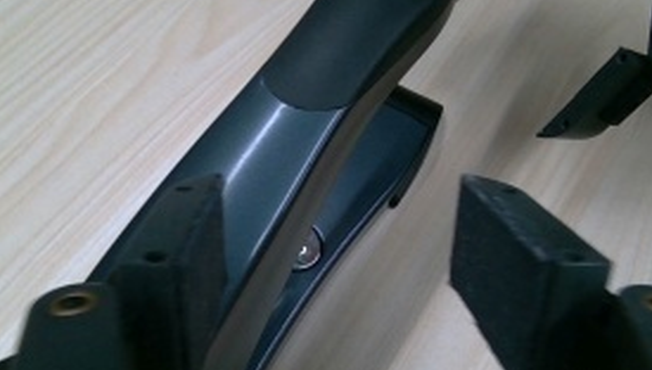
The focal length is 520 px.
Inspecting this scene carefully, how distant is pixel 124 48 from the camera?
0.903ft

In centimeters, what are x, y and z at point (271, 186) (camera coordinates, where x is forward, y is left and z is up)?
(12.9, 1.4, 0.0)

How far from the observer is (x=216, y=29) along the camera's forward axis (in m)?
0.28

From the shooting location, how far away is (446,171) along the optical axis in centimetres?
23.9

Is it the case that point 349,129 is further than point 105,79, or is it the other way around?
point 105,79

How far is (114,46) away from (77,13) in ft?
0.12

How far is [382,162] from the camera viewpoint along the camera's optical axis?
219mm

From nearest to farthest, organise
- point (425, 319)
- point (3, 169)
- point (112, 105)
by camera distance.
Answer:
1. point (425, 319)
2. point (3, 169)
3. point (112, 105)

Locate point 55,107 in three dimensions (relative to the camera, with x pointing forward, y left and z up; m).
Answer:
(0.251, 0.133, 0.038)

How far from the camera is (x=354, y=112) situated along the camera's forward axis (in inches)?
5.54

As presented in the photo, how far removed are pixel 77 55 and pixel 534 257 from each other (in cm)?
26.5

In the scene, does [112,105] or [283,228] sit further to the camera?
[112,105]

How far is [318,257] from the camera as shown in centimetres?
19.5

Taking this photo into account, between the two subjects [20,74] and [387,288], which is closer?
[387,288]

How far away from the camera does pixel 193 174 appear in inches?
5.12

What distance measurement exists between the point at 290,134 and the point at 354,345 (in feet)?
0.32

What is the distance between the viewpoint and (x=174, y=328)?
74 millimetres

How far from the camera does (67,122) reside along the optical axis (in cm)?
24.7

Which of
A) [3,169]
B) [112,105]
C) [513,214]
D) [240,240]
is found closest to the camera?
[513,214]

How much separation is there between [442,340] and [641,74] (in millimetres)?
114

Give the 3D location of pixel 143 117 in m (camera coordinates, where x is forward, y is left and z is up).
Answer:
(0.250, 0.089, 0.033)

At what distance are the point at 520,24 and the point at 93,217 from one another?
24.5 cm

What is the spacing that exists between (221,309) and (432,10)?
0.11 metres
